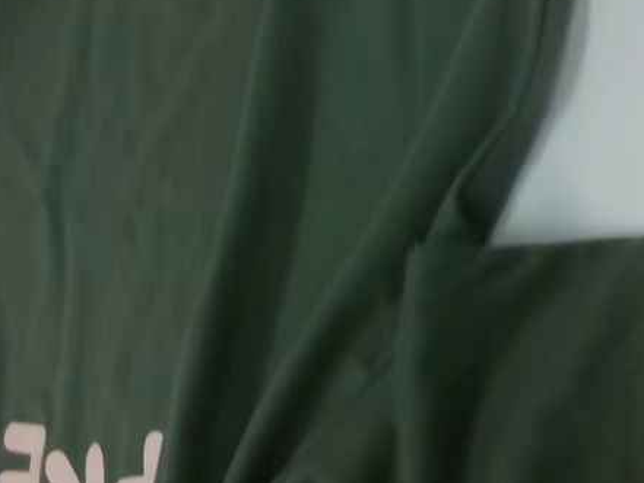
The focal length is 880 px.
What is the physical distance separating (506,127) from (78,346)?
0.667ft

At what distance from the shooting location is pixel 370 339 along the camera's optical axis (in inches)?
10.15

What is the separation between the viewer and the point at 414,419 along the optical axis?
0.772 feet

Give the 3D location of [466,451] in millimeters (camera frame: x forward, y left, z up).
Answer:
(227, -37, -54)

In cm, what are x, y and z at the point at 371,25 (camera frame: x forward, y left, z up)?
(28.7, -1.6, 7.0)

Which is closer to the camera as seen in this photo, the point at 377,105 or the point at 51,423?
the point at 377,105

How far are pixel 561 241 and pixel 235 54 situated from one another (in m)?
0.157

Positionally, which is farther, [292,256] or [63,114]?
[63,114]

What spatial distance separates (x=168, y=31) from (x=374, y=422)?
0.644ft

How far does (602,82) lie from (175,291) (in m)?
0.170

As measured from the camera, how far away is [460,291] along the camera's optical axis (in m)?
0.235

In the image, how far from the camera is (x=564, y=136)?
236 mm

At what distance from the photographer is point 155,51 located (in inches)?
14.53

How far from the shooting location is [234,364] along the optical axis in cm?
29.2

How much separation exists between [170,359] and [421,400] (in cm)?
11.9

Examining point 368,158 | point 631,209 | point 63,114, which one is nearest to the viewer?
point 631,209

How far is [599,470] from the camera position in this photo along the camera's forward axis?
20.8 cm

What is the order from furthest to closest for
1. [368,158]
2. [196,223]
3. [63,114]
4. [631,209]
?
[63,114]
[196,223]
[368,158]
[631,209]

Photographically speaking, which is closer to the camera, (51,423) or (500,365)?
(500,365)

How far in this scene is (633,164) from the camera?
0.221m

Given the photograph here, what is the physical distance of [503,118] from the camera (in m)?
0.246

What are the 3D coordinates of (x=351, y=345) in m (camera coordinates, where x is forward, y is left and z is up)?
(0.261, -0.009, -0.031)

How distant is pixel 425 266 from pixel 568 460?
0.062m
